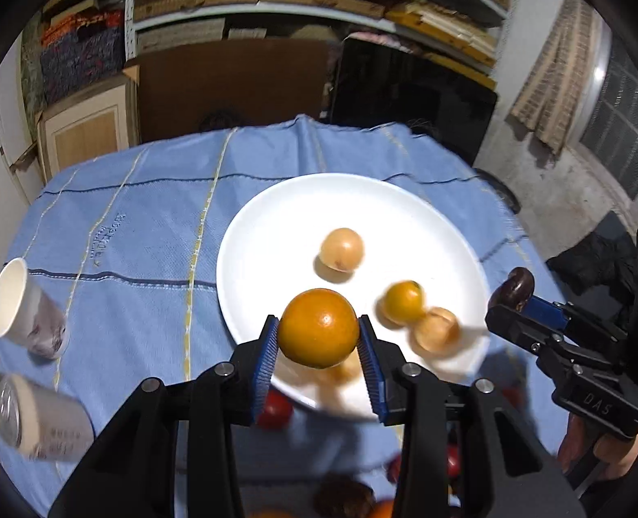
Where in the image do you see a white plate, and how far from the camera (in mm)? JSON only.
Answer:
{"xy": [279, 220], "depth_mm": 248}

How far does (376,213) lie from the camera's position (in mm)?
287

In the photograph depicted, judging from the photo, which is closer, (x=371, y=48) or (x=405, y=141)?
(x=405, y=141)

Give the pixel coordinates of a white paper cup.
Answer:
(25, 310)

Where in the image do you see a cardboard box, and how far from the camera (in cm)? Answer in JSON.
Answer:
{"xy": [235, 86], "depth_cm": 82.9}

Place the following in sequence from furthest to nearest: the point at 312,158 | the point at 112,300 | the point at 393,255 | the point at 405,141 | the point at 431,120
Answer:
the point at 431,120, the point at 405,141, the point at 312,158, the point at 393,255, the point at 112,300

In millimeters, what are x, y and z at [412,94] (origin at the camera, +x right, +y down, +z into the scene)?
(443, -778, 936)

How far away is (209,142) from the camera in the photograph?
351 millimetres

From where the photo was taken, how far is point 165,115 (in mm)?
802

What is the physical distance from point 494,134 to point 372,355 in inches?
68.72

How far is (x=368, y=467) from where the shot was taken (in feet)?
0.45

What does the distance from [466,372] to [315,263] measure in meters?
0.17

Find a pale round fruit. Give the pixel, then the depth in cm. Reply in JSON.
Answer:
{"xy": [342, 250], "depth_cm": 20.3}

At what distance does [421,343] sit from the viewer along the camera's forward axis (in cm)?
18.4

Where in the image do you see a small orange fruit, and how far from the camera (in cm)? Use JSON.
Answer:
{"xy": [404, 301], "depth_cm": 18.8}

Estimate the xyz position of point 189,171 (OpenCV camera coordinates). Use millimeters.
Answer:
(-183, -125, 307)

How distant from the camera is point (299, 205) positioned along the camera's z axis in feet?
0.86

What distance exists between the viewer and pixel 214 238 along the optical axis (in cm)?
24.2

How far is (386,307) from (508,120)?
1632mm

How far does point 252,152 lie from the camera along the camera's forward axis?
0.35m

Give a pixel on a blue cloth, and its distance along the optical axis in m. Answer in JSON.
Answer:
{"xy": [137, 220], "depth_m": 0.241}

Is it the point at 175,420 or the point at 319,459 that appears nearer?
the point at 175,420

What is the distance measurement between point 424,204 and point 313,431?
26.7 cm
